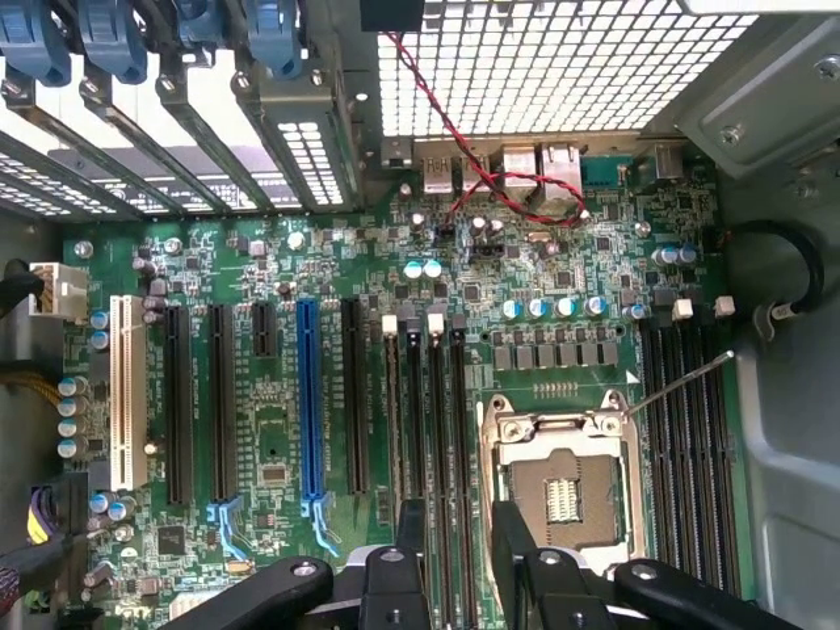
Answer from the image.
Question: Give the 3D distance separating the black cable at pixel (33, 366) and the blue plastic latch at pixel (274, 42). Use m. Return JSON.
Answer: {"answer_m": 0.186}

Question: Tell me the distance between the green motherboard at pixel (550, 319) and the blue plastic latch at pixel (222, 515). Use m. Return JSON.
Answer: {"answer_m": 0.174}

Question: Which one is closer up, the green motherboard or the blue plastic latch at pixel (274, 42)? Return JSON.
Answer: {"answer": "blue plastic latch"}

